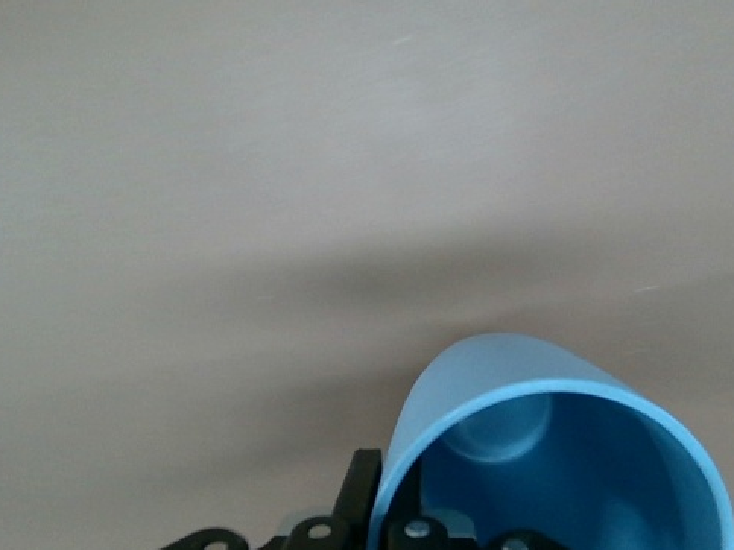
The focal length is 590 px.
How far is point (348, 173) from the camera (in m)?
0.298
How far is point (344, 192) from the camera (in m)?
0.299
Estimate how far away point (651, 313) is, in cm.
30.9
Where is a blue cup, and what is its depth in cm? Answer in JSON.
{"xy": [526, 438], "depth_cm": 24.5}
